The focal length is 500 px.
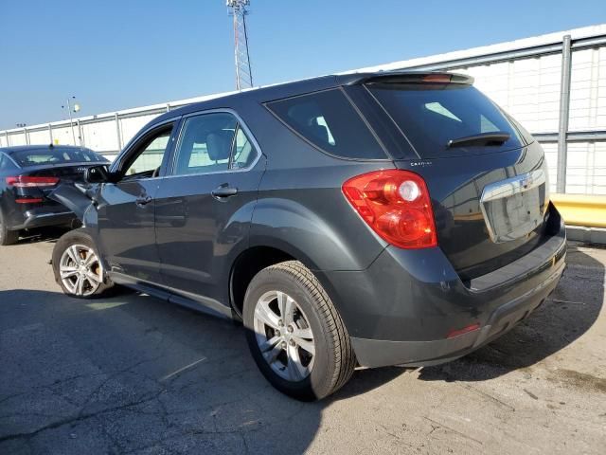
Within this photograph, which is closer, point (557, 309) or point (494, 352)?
point (494, 352)

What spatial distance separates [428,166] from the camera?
8.07 feet

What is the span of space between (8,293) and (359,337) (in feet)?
14.8

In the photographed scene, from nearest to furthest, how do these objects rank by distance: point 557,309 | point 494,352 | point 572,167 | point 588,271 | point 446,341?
point 446,341, point 494,352, point 557,309, point 588,271, point 572,167

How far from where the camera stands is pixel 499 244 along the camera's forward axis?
8.71 ft

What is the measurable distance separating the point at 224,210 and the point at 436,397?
1.67 metres

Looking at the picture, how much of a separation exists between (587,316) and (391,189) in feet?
8.14

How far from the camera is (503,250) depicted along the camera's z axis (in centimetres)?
268

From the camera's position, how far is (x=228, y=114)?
3.35 m

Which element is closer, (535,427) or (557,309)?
(535,427)

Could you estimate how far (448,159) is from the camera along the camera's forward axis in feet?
8.33

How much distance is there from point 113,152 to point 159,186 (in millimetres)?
11678

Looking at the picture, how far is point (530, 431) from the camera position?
8.19ft

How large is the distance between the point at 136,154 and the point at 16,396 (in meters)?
2.07

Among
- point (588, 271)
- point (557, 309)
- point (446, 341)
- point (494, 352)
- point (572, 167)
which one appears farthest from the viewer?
point (572, 167)

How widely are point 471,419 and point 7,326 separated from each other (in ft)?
12.8

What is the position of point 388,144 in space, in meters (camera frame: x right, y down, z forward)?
(0.42, -0.41, 2.49)

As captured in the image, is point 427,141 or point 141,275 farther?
point 141,275

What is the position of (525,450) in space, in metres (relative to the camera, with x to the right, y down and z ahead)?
(1.04, 1.04, 2.36)

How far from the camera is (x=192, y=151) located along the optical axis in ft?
11.9

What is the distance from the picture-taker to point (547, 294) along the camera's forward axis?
9.61 feet

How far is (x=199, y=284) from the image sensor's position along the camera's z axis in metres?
3.50

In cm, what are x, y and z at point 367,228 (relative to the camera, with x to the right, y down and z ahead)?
(31, 1, 242)
